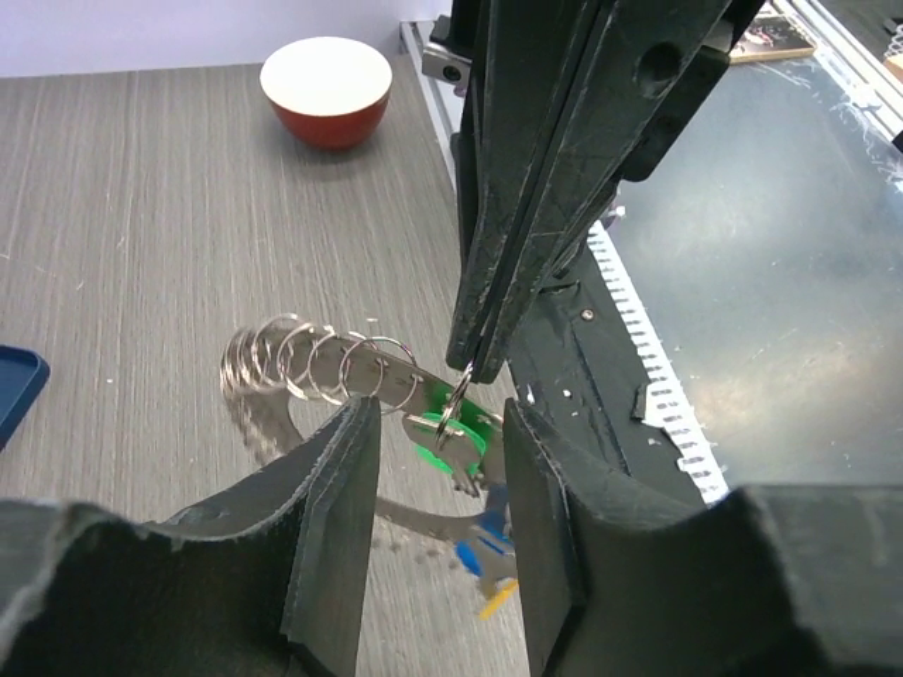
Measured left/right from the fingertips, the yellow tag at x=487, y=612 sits 2.4 centimetres to the right.
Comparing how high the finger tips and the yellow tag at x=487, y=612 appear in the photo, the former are higher.
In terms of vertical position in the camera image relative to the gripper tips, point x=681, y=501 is further down.
